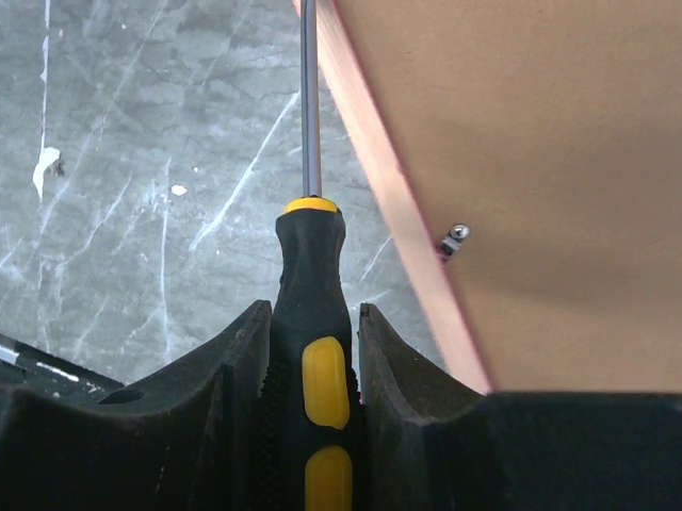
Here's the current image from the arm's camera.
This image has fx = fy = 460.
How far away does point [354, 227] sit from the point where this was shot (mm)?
Around 225 millimeters
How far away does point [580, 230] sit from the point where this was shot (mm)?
Around 194 millimeters
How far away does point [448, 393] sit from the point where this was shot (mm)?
Around 77 millimeters
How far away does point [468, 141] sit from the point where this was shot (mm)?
Around 193 millimeters
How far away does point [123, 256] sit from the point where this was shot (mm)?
Around 259 millimeters
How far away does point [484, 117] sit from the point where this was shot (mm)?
Around 189 millimeters
